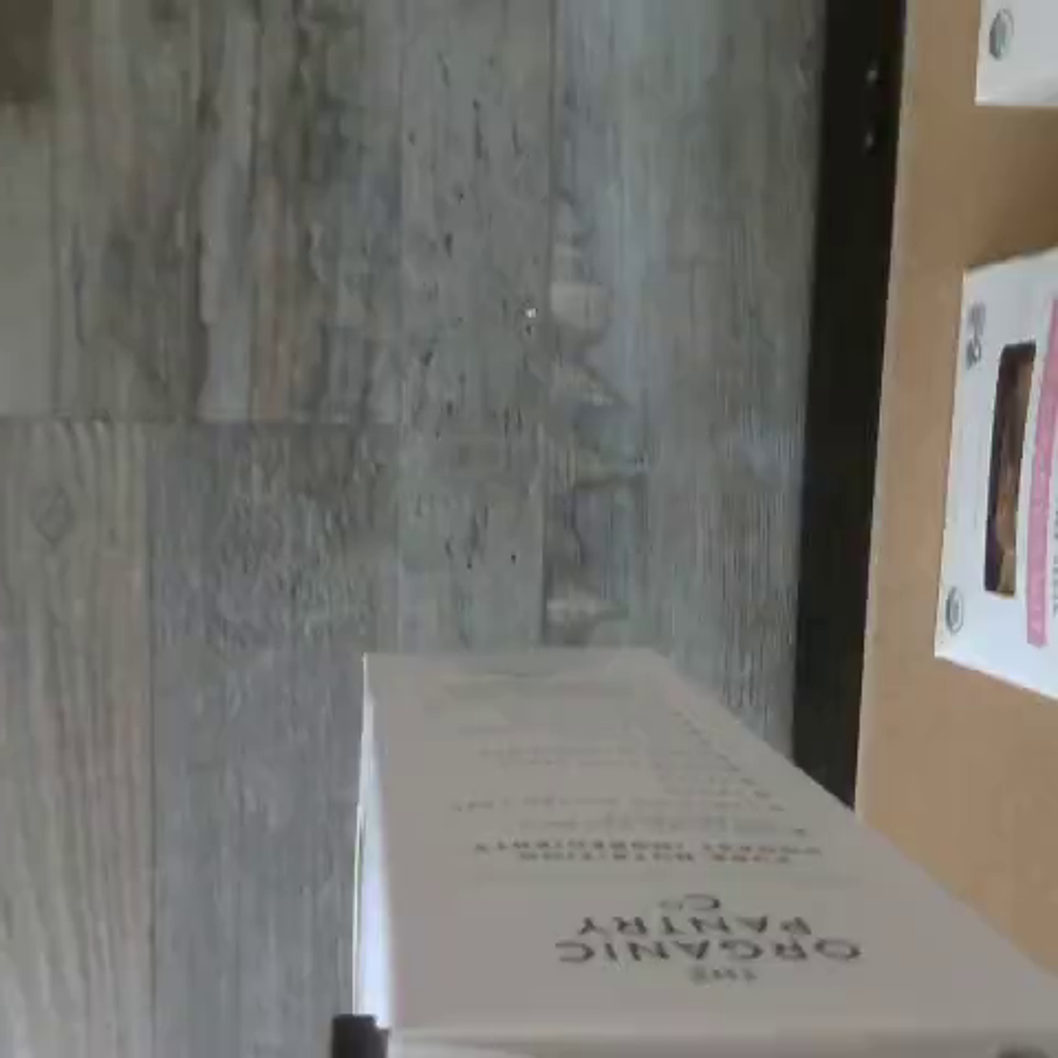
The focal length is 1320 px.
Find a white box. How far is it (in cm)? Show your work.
Position in the image: (997, 607)
Opposite edges: (996, 265), (996, 675)
Apparent size = 675 - 265 = 410 px
Actual size ~ 12.0 cm
Depth = focal length * actual size / apparent size = 1320 * 12.0 / 410 = 38.6 cm
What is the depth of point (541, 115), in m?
0.470
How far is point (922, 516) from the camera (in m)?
0.419
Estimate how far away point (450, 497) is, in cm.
48.0
